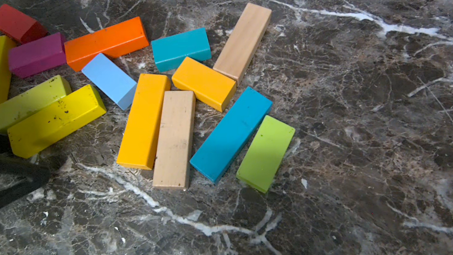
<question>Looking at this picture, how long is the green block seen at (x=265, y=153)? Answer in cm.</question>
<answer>6.2</answer>
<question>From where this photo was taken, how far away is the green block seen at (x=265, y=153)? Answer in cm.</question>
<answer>18.2</answer>
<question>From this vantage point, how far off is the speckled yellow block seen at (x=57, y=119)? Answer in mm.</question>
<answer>205</answer>
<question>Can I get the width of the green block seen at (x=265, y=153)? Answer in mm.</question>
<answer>30</answer>
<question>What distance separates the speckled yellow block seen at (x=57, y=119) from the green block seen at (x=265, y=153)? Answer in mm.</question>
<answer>206</answer>
